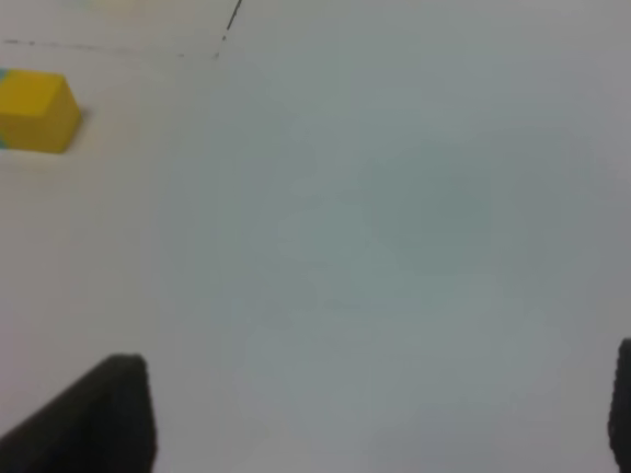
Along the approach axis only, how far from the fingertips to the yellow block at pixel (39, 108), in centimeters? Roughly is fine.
33 cm or so.
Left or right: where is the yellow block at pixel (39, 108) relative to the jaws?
Left, I think.
